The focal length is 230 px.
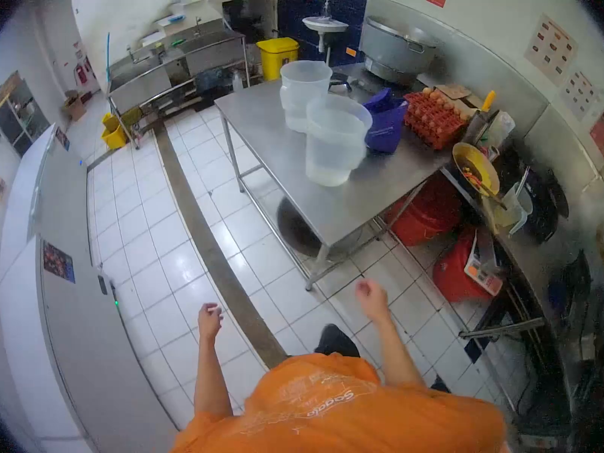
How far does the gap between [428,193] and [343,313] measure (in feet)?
3.034

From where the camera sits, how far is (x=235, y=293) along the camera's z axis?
1.418 metres

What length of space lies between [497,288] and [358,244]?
1.001 metres

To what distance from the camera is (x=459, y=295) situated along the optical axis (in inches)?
53.02

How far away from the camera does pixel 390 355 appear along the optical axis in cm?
40.3

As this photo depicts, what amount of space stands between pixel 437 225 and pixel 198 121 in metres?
2.334

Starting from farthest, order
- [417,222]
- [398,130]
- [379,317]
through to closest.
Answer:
1. [417,222]
2. [398,130]
3. [379,317]

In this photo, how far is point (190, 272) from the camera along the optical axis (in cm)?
147.5

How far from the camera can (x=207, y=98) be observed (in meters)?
2.013

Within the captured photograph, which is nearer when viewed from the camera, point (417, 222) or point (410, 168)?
point (410, 168)

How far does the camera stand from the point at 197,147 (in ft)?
6.222

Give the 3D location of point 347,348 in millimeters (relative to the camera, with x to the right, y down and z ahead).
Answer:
(161, 432, 736)

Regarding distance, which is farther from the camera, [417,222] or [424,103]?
[417,222]

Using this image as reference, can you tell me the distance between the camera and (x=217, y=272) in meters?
1.487

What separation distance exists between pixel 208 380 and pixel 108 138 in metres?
2.684

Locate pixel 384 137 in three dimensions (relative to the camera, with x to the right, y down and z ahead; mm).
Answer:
(330, -353, 840)

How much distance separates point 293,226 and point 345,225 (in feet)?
2.350

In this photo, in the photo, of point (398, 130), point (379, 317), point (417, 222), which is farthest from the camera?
point (417, 222)

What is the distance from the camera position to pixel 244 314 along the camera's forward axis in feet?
4.501

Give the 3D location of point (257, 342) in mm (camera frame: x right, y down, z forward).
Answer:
(-277, 730, 1321)

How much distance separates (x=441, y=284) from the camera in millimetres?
1413

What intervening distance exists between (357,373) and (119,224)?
2.092 metres
